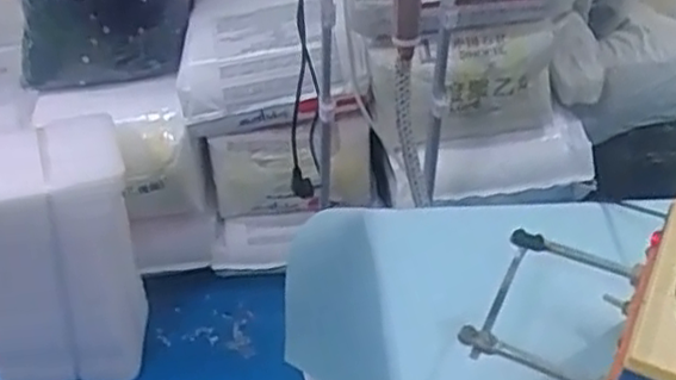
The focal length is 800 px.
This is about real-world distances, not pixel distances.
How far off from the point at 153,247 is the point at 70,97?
35.6cm

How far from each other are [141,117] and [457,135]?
1.999 ft

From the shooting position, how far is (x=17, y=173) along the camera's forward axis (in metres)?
1.24

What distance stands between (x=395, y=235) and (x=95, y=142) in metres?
0.83

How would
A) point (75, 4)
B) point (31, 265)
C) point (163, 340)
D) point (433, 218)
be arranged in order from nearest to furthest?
point (433, 218) → point (31, 265) → point (75, 4) → point (163, 340)

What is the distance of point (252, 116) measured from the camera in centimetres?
153.1

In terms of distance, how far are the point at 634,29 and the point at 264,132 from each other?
2.664 feet

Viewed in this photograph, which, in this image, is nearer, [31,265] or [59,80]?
[31,265]

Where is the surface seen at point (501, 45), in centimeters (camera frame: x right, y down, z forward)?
(29.8, -26.4, 147.3)

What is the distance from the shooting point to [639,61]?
1.67 m

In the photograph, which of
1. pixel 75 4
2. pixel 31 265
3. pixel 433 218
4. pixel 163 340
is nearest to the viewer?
pixel 433 218

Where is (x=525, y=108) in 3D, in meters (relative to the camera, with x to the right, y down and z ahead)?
(0.353, -0.153, 1.526)

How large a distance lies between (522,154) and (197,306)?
74.1 centimetres

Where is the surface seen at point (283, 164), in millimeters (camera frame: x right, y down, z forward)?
(-112, -51, 1625)

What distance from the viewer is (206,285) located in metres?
1.72

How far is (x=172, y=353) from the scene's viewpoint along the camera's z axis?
163.9 centimetres

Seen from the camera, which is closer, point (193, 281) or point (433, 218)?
point (433, 218)

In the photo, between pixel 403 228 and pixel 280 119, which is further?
pixel 280 119

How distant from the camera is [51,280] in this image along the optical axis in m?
1.35

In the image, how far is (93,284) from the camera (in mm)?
1366

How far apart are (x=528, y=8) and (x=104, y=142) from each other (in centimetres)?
80.5

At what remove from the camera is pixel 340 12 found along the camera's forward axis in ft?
4.41

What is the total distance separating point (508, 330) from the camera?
0.68 metres
